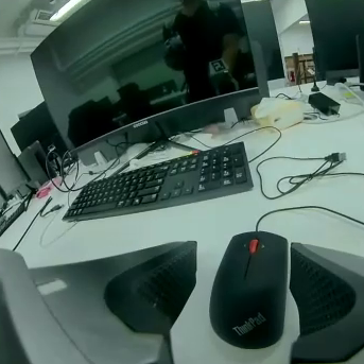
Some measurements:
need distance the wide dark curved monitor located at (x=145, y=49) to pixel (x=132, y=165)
The wide dark curved monitor located at (x=145, y=49) and pixel (x=132, y=165) are 0.284 m apart.
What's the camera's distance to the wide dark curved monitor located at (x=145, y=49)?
The wide dark curved monitor located at (x=145, y=49) lies at roughly 0.307 m from the camera.
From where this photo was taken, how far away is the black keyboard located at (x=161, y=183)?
The distance between the camera and the black keyboard located at (x=161, y=183) comes out to 0.295 m.
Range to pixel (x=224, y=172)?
The camera sees pixel (x=224, y=172) at a depth of 0.240 m.
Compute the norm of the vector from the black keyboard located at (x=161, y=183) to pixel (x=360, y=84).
As the crow flies, the black keyboard located at (x=161, y=183) to pixel (x=360, y=84) is 0.744 m.
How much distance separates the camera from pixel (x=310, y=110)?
In camera coordinates, pixel (x=310, y=110) has a depth of 0.343 m.
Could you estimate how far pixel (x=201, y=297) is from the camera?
The range from the camera to pixel (x=201, y=297) is 0.141 m.
